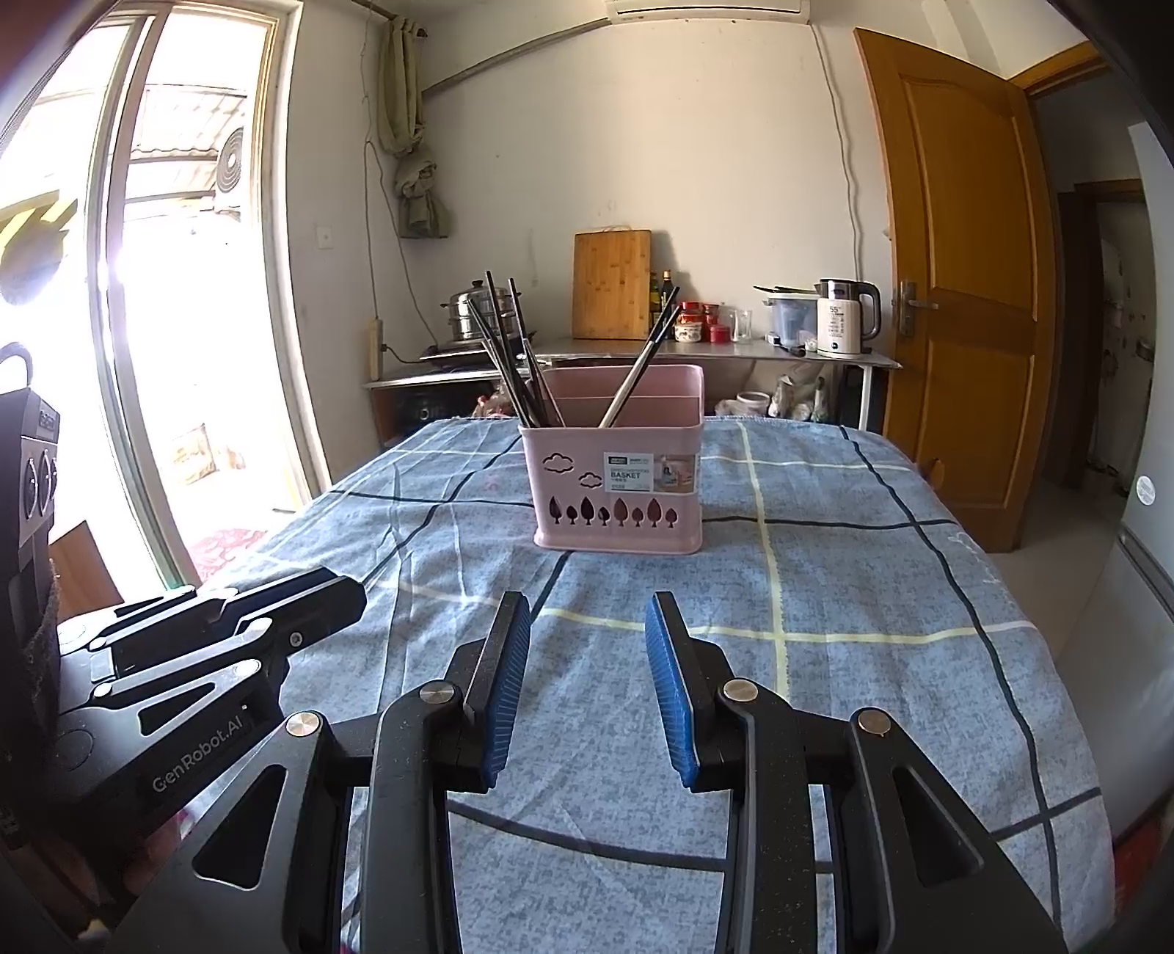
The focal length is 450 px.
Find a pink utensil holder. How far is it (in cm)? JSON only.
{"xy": [617, 488], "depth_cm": 36.3}
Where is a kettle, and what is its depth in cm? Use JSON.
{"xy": [841, 310], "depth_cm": 107.8}
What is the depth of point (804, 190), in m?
1.283
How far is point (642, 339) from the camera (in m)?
1.633
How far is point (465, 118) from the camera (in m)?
1.438
